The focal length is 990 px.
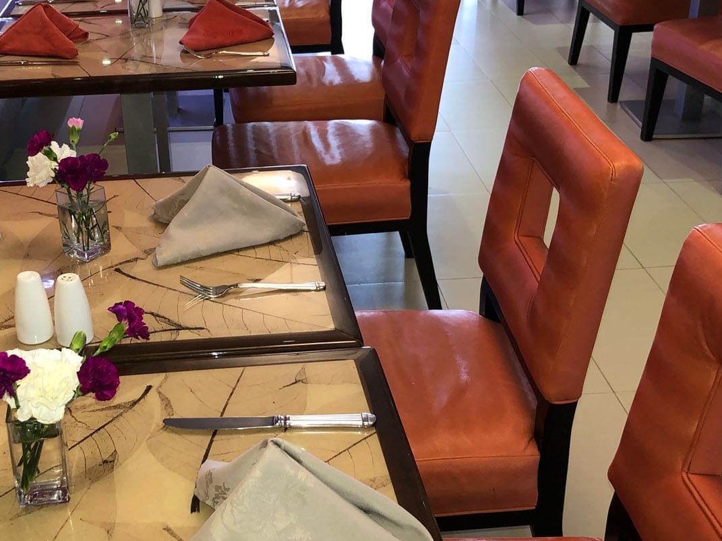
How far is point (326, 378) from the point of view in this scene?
1.22m

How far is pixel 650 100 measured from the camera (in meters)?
3.72

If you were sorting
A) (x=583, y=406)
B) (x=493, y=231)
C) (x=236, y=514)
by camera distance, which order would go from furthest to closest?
(x=583, y=406)
(x=493, y=231)
(x=236, y=514)

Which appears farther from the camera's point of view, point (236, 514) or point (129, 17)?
point (129, 17)

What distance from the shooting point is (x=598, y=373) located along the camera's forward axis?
8.01 ft

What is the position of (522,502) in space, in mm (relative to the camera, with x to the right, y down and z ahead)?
(237, 343, 1507)

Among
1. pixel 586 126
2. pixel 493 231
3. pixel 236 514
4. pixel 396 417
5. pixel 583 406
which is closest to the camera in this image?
pixel 236 514

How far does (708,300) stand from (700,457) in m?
0.18

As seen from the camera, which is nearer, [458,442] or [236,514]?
[236,514]

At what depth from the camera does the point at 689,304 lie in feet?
3.70

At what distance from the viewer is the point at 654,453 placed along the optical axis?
46.7 inches

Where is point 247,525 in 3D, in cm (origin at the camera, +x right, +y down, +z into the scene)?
(-11, 24, 92)

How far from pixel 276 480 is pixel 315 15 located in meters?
2.83

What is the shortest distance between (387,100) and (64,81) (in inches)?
31.6

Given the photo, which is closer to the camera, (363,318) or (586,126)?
(586,126)

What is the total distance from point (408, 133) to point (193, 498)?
1.38 metres

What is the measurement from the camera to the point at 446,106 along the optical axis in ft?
13.3

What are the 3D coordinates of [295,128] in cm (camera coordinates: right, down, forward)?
(-17, -36, 249)

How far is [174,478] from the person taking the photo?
105cm

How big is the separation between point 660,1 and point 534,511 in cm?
294

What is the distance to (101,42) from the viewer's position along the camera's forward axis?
240cm

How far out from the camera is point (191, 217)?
4.85ft

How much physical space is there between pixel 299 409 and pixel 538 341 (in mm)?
438
